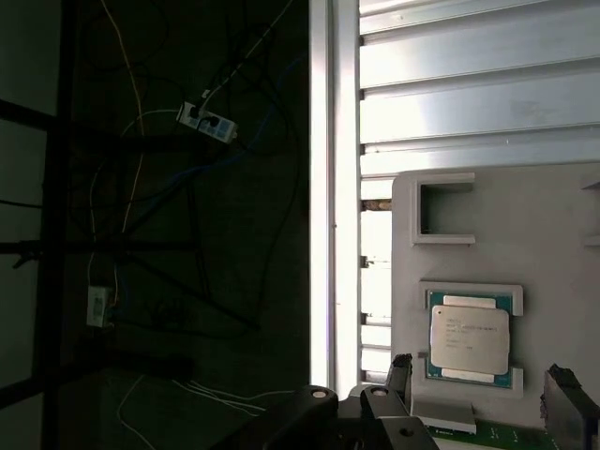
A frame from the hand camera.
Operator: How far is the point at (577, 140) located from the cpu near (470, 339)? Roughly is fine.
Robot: 13 centimeters
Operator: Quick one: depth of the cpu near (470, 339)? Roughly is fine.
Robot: Its depth is about 20 centimeters.
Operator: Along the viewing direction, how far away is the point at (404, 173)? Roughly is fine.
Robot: About 23 centimeters.
